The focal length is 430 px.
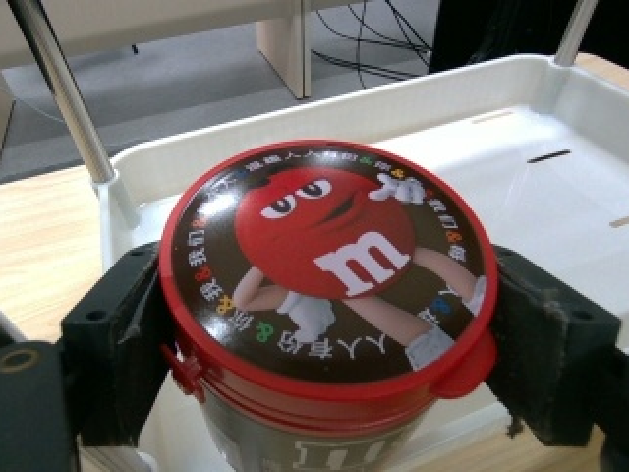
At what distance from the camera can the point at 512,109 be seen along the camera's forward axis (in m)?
0.330

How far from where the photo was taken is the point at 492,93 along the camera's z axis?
31.9cm

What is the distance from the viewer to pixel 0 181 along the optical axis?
1.343 m

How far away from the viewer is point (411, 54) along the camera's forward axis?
1.830 meters

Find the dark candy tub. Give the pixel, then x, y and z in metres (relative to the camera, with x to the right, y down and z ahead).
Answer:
[327, 258], at (0.002, 0.004, 0.081)

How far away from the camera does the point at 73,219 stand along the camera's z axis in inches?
11.94

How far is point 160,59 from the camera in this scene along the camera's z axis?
1.959 meters

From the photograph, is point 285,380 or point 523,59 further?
point 523,59

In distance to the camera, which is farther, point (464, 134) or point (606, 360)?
point (464, 134)

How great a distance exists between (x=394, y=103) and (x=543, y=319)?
24.1 centimetres

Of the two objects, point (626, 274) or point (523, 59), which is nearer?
point (626, 274)

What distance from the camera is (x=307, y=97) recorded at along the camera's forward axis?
1.651 metres

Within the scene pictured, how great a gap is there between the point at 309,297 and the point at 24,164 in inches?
67.34

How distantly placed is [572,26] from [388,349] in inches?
11.96

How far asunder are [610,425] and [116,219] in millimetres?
210

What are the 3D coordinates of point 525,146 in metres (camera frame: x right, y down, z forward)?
(0.143, -0.061, 0.301)

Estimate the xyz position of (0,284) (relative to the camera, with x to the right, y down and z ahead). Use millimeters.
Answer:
(-203, 31, 259)

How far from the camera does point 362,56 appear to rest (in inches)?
71.14
